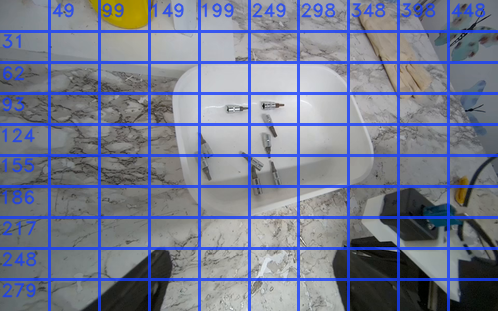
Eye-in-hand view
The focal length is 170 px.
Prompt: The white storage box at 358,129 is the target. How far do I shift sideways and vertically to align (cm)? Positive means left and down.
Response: (-15.3, -1.0)

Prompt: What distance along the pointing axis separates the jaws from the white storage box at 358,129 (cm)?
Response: 17.7

